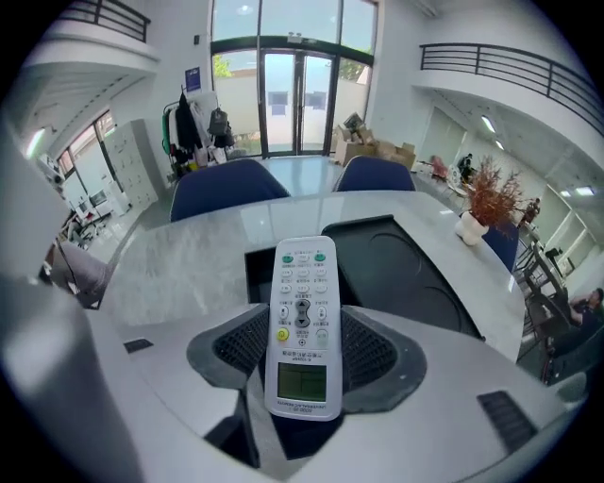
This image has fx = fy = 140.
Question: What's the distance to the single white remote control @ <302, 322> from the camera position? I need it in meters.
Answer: 0.09

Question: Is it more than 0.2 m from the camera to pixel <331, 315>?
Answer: No

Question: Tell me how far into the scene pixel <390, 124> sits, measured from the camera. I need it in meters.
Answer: 2.73

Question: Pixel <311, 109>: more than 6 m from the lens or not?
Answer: No

